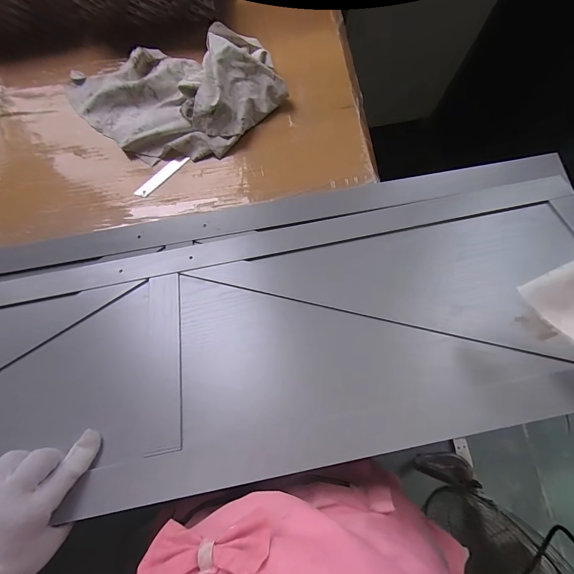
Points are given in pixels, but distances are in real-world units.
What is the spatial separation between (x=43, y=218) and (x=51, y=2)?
36.9cm

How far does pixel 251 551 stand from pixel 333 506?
0.137 meters

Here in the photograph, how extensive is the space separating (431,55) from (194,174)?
0.997m

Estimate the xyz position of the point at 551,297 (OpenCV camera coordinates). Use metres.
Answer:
(0.235, 0.009, 0.289)

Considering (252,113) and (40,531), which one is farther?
(252,113)

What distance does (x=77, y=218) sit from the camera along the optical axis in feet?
2.036

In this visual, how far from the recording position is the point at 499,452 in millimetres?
1158

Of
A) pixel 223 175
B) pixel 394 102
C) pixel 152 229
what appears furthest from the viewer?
pixel 394 102

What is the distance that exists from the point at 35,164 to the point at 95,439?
0.521 metres

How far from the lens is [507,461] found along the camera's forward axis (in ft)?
3.795

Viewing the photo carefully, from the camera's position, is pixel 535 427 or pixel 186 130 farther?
pixel 535 427

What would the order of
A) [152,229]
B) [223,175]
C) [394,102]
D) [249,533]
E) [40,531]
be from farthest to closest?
[394,102] → [223,175] → [152,229] → [40,531] → [249,533]

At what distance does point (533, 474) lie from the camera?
114.6 centimetres

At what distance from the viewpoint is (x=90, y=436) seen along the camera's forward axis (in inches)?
13.10

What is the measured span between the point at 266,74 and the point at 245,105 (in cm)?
5.9

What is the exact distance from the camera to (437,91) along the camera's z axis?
3.627 ft

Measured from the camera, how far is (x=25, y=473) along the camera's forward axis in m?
0.290

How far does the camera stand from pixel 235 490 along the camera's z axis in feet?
1.024

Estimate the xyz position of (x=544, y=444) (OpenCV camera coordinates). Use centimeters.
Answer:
(93.4, 57.1, 117.9)

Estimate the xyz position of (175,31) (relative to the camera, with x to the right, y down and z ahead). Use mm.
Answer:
(-213, -486, 620)

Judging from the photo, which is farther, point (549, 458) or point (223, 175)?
point (549, 458)

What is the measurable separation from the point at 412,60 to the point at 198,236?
105.4cm

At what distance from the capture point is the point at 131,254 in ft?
1.511
